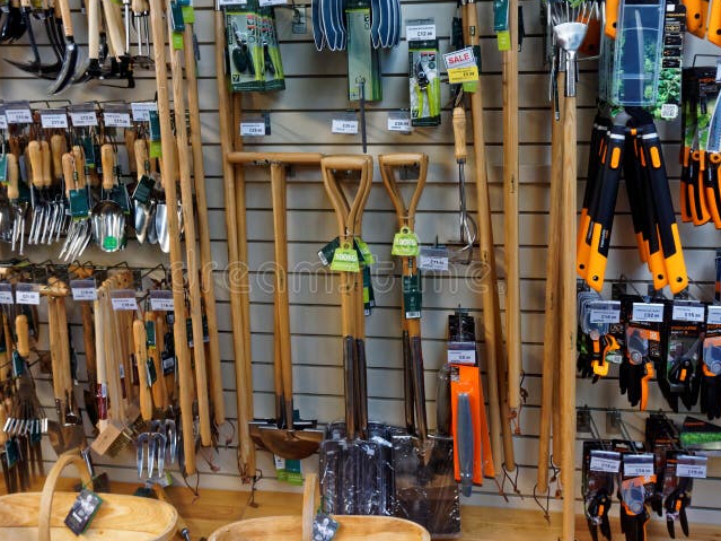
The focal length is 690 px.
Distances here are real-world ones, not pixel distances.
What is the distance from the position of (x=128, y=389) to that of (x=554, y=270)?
1642 mm

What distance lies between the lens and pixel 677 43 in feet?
7.19

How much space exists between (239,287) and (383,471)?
2.87ft

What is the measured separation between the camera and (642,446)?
8.48 feet

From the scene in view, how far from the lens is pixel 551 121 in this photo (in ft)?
8.10

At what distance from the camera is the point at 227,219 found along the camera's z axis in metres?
2.56

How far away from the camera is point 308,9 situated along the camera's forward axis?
248 cm

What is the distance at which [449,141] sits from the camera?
2518 mm

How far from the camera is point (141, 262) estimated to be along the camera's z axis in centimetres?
278

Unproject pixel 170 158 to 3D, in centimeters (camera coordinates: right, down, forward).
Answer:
(-65, -38, 234)

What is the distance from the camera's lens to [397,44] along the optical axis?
2.43 meters

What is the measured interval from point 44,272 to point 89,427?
2.39ft

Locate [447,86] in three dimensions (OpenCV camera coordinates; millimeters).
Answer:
(307, -652, 2461)

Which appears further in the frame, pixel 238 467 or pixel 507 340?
pixel 238 467

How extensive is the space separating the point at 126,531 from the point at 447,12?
214cm

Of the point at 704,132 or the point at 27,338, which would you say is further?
the point at 27,338

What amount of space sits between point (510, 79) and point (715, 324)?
1053 millimetres

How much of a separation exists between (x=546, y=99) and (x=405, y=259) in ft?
2.46

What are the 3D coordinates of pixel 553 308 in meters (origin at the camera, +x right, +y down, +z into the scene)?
(0.67, 0.13, 2.43)

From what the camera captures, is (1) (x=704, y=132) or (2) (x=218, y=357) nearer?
(1) (x=704, y=132)

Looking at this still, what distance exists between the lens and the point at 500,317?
255 centimetres
